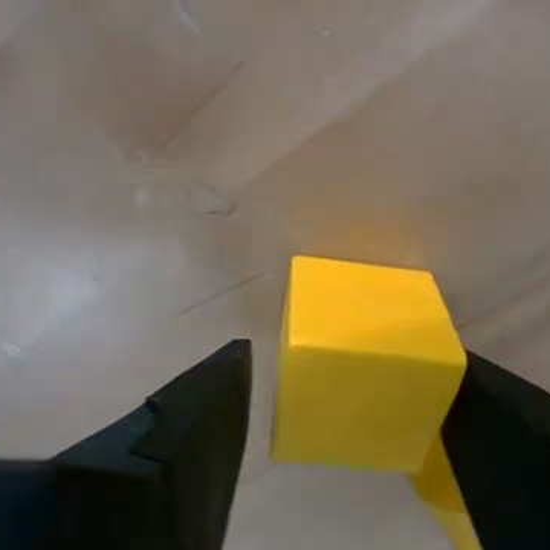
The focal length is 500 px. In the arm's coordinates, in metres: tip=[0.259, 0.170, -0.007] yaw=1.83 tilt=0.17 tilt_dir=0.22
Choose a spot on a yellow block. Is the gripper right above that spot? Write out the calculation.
Yellow block: at (365, 359)
Spot straight below the gripper: (349, 365)
Offset right in the image ≈ 0.000 m
Offset up in the image ≈ 0.020 m
Image right, in the arm's axes = (cos(yaw), sin(yaw)) = (cos(1.83), sin(1.83)) = (-0.256, 0.967)
Image up, in the arm's axes = (-sin(yaw), cos(yaw)) = (-0.967, -0.256)
Move = offset right · image right + offset up · image up = 0.000 · (-0.256, 0.967) + 0.020 · (-0.967, -0.256) = (-0.019, -0.005) m
New position = tip + move = (0.259, 0.170) + (-0.019, -0.005) = (0.240, 0.165) m
Length of the move = √((-0.019)² + (-0.005)²) = 0.01965 m
Lined up (within 0.02 m)? 0.01965 < 0.02, so yes
